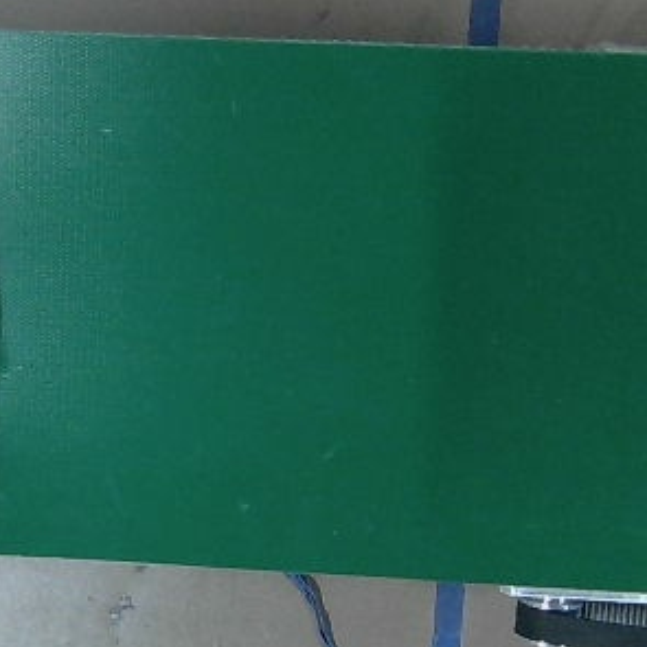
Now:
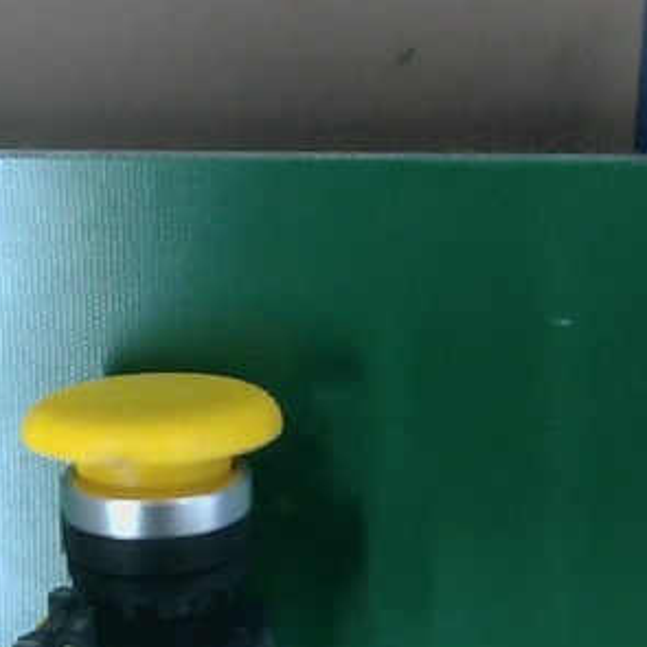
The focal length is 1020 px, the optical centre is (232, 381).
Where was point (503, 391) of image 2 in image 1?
[378, 185]
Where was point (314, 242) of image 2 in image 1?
[270, 95]
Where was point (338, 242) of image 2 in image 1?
[284, 95]
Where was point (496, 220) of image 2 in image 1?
[375, 83]
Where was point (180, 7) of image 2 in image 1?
out of view
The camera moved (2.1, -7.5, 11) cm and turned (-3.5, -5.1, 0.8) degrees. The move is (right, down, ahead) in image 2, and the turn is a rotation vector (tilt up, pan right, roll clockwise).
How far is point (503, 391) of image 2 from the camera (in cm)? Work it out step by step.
Match in image 1: (378, 185)
Lens distortion: small
Without the rotation = (378, 185) rotated by (3.5, 5.1, -0.8) degrees = (472, 113)
Shift in y = 113 - 391 = -278 px
Pixels from centre = 113 - 381 = -268 px
Depth = (focal length * move down - pixels from centre * move ahead) / shift = (1020 * (-7.5) - (-268) * 11) / (-278) = (-7650 - (-2948)) / (-278) = -4702 / (-278) = 16.9 cm
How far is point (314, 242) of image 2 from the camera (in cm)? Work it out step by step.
Match in image 1: (270, 95)
Lens distortion: small
Without the rotation = (270, 95) rotated by (3.5, 5.1, -0.8) degrees = (359, 23)
Shift in y = 23 - 242 = -219 px
Pixels from centre = 23 - 381 = -358 px
Depth = (focal length * move down - pixels from centre * move ahead) / shift = (1020 * (-7.5) - (-358) * 11) / (-219) = (-7650 - (-3938)) / (-219) = -3712 / (-219) = 16.9 cm
